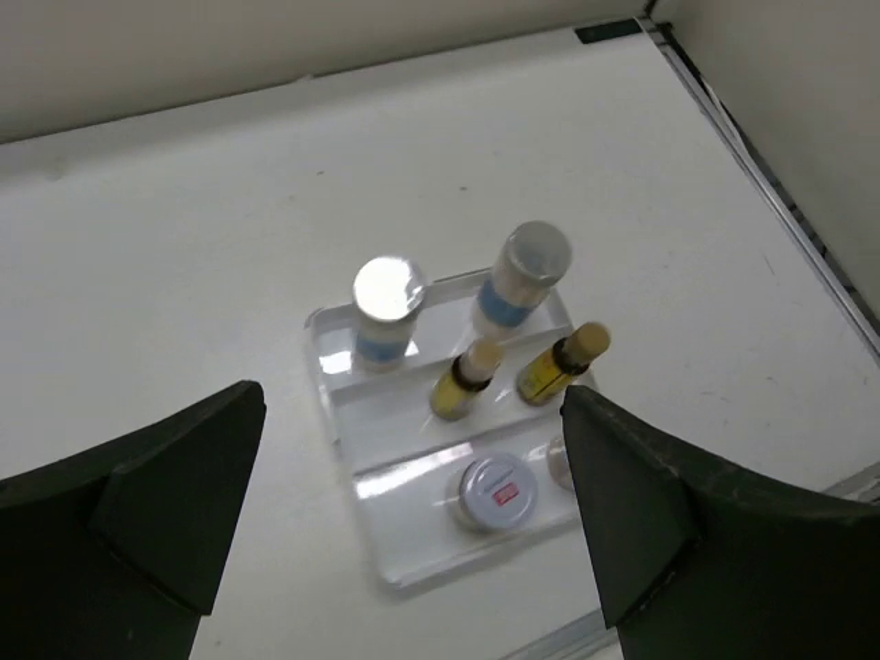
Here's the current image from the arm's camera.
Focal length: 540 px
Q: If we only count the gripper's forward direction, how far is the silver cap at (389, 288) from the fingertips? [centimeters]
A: I'd say 21.8 centimeters.
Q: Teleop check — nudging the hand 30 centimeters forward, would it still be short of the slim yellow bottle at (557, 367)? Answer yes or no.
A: no
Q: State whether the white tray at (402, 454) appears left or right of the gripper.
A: left
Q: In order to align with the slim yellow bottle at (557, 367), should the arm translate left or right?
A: Hmm, right.
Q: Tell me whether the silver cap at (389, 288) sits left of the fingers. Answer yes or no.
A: yes
